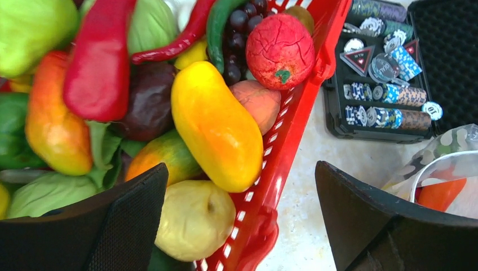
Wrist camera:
### Need to move the gripper away from the toy food at [259, 100] — which way sideways should it go?
left

### With the gripper fixed, is moving the red fruit at [279, 47] to the right what it would take to align them?
no

### Picture-wise, does getting the red fruit at [279, 47] to the toy food at [259, 100] require moving it down or up?
down

